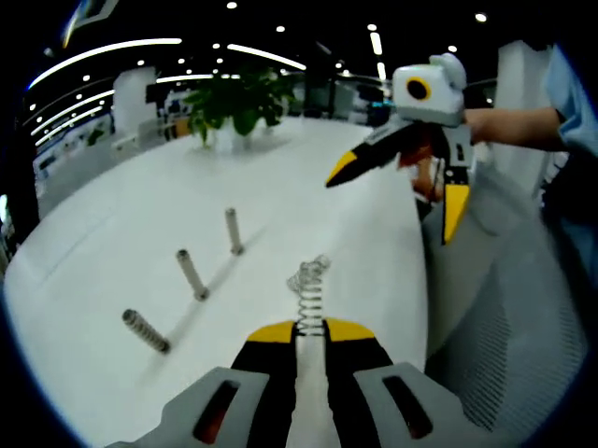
Measured in 3D, the distance from the table near <308, 187> to the held spring near <308, 285> is 0.281 meters.
The estimated depth of the table near <308, 187> from the camera is 0.385 meters.
The held spring near <308, 285> sits 0.130 meters from the camera.
distance from the spot at <249, 263> to the spot at <456, 141> is roughly 0.257 meters
The spot at <249, 263> has a depth from the camera of 0.218 meters.
